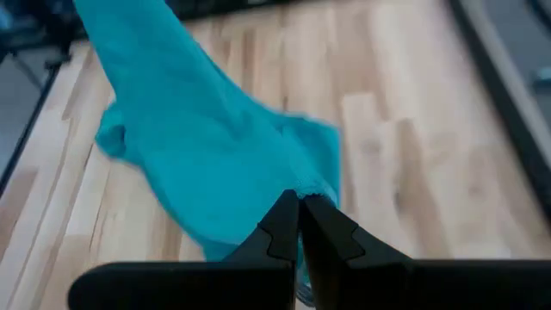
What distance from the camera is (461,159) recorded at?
0.340 metres

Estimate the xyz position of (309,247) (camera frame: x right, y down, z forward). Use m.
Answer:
(0.011, 0.029, 0.087)

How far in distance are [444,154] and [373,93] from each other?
0.420 feet

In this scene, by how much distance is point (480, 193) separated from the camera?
0.319 m

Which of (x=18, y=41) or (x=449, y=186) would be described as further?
(x=18, y=41)

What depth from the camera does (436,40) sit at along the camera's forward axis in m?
0.431

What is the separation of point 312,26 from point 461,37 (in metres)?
0.235

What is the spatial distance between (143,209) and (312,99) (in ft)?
0.943

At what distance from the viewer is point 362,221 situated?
1.076 feet

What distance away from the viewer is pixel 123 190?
0.405m

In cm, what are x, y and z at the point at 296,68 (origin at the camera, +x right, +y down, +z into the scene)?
(3.6, -14.2, 45.3)

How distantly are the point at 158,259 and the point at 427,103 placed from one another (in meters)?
0.411

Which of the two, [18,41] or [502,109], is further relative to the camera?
[18,41]

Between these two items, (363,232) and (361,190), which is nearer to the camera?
(363,232)

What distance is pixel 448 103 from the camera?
378 millimetres

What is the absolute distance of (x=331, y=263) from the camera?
67 millimetres

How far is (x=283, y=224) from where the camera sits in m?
0.075
